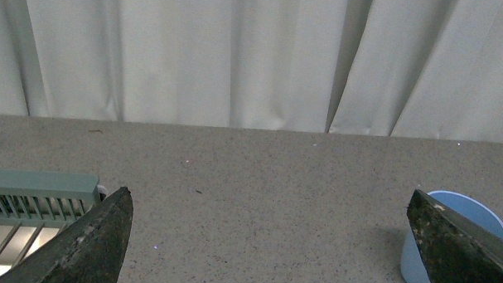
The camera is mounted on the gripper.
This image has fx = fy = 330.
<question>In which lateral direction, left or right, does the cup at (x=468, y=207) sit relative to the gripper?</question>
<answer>right</answer>
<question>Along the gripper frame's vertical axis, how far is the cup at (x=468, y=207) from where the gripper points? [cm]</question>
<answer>17.5 centimetres down</answer>
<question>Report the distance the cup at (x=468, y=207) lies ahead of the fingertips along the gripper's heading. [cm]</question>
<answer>19.1 centimetres</answer>
